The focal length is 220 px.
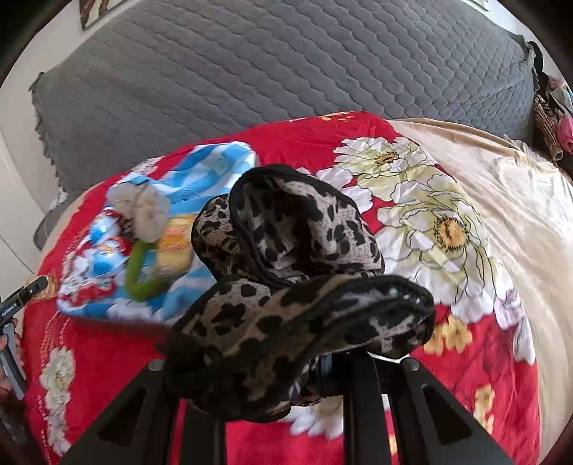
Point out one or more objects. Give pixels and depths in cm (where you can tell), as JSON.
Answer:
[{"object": "beige sheet", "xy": [519, 197]}, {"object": "leopard-print cloth", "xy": [287, 272], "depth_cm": 9.1}]

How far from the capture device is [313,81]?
0.43 meters

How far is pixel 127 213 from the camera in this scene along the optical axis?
0.18 metres

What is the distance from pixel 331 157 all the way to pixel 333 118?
16.7cm

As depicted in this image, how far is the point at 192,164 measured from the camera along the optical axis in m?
0.27

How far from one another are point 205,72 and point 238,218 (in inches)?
22.00

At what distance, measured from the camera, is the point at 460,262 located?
0.15 m

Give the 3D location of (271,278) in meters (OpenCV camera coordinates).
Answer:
(-0.005, 0.012, 0.088)

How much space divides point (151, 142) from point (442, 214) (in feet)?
2.25

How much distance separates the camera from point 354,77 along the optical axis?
41.7 centimetres

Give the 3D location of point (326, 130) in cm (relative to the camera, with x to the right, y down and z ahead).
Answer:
(7.5, -21.3, 34.8)

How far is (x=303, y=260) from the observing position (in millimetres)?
92

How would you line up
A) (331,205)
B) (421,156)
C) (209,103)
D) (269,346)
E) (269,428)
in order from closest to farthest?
(269,346)
(331,205)
(269,428)
(421,156)
(209,103)

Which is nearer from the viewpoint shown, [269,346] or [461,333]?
[269,346]

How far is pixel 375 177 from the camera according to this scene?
24.8 cm

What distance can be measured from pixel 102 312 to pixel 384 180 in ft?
1.17

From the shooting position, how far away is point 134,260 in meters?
0.22
